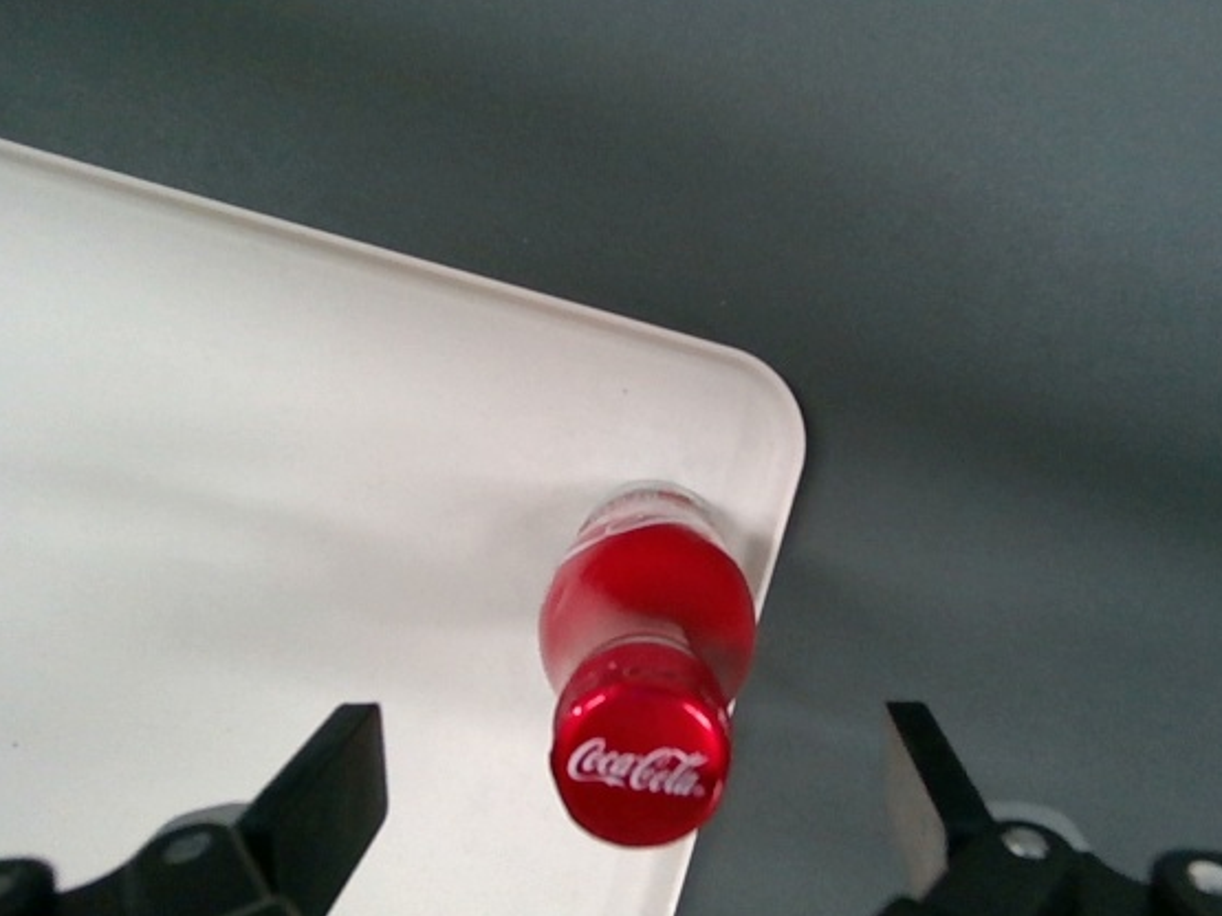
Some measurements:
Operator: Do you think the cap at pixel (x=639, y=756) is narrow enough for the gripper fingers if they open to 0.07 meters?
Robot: Yep.
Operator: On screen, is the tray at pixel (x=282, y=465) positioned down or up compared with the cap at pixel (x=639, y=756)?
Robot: Up.
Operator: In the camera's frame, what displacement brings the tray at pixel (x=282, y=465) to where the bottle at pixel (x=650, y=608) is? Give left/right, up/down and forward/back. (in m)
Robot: 0.133 meters right, 0.026 meters down, 0.112 meters back.
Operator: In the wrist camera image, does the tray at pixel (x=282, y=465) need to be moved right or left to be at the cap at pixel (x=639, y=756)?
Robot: Right.
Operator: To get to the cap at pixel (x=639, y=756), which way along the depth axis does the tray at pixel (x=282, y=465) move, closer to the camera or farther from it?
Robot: Closer.
